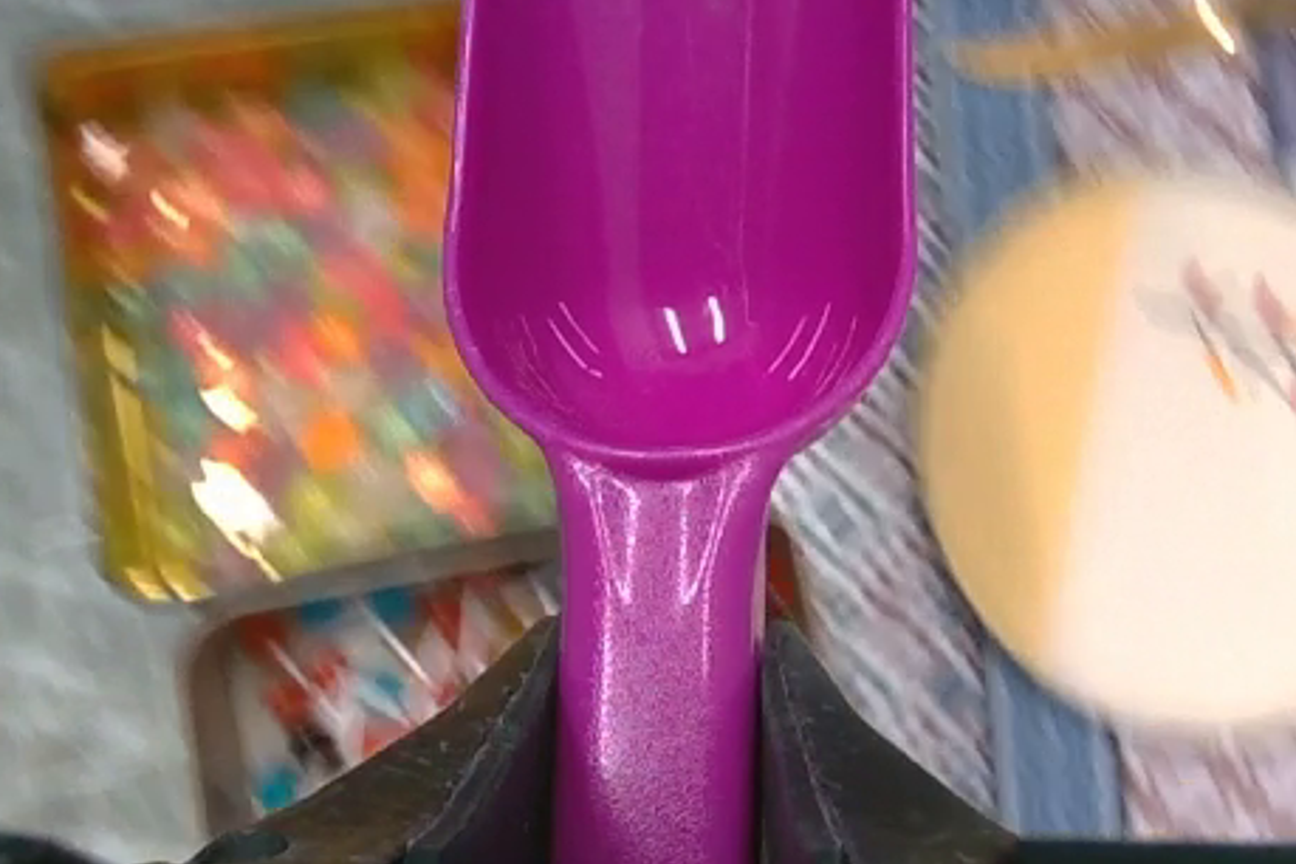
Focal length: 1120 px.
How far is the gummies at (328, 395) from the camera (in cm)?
38.2
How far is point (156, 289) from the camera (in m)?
0.364
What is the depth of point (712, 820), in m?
0.117
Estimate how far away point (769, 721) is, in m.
0.109
